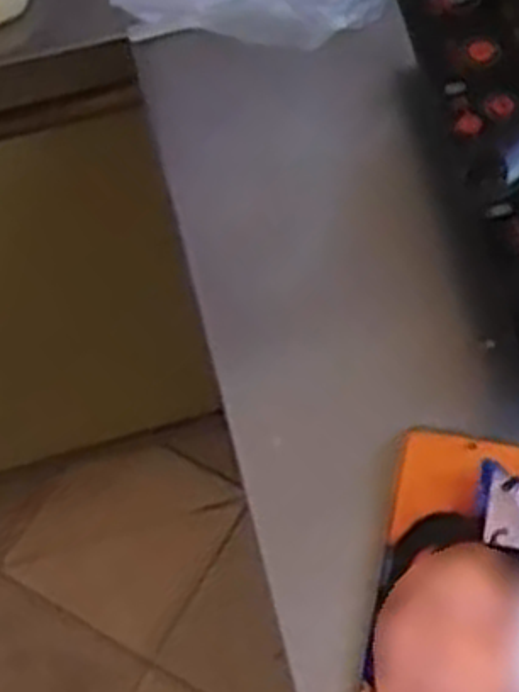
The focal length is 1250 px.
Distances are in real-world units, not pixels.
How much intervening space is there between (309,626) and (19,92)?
1.410 ft

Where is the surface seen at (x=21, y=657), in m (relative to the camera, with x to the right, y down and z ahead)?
(-0.253, 0.328, 1.432)

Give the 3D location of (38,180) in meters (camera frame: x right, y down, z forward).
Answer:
(-0.182, -0.136, 1.037)

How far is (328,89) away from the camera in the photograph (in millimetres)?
804

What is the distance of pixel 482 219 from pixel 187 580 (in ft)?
2.79

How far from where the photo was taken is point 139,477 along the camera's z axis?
4.665ft

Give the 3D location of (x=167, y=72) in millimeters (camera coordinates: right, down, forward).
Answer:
(-62, -182, 824)

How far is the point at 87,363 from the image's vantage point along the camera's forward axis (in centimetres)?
130.0

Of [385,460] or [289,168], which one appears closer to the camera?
[385,460]

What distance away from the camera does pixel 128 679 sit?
1442 mm

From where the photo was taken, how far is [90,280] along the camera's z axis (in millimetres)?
1192

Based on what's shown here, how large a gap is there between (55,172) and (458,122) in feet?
1.47

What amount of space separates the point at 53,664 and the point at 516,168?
104.0cm

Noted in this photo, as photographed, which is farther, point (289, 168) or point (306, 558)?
point (289, 168)

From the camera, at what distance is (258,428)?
69.3 centimetres

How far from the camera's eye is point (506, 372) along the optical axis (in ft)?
2.31

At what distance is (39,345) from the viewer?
4.131 ft

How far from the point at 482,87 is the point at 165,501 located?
827 millimetres

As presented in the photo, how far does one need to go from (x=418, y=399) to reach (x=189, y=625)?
0.75 meters

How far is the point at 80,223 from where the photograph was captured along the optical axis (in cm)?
111.4
